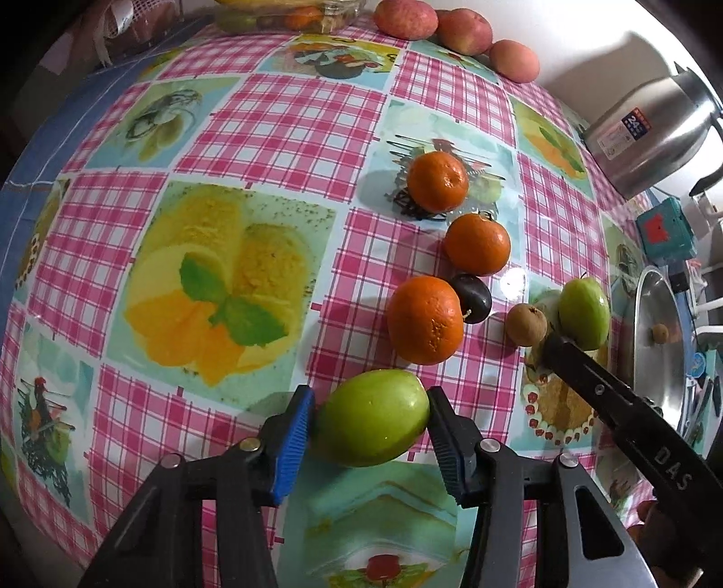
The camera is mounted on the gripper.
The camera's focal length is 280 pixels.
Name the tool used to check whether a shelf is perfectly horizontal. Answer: A spirit level
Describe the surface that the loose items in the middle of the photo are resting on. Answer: They are on a table covered with a pink checked cloth printed with pictures of food.
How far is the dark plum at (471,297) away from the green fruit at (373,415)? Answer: 0.075 meters.
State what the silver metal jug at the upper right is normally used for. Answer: It is normally used for holding and pouring drinks.
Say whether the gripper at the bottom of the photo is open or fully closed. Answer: Open, around a green fruit
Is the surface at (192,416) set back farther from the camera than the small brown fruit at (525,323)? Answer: No.
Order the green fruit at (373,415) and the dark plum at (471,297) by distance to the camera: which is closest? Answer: The green fruit.
